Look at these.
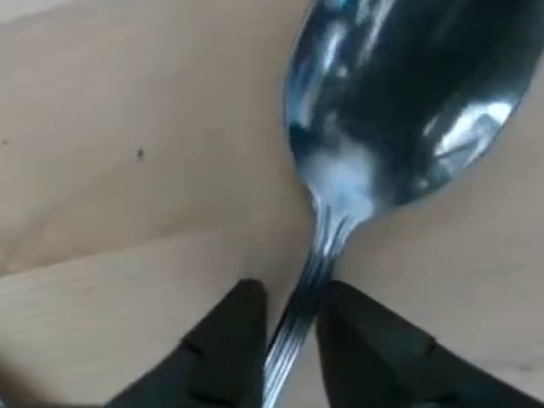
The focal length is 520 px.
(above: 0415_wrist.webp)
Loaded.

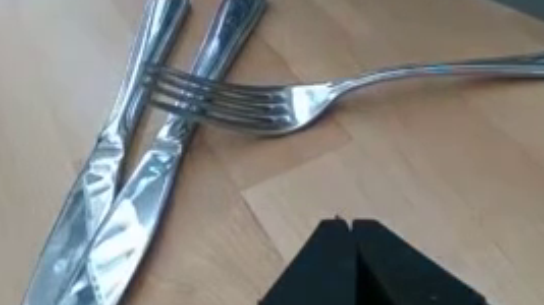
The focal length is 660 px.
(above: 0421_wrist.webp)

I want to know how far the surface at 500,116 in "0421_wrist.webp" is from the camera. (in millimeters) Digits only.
244
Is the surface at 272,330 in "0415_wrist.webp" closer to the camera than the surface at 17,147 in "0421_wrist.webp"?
Yes.
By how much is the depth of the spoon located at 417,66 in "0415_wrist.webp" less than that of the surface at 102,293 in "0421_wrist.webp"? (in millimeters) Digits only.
107
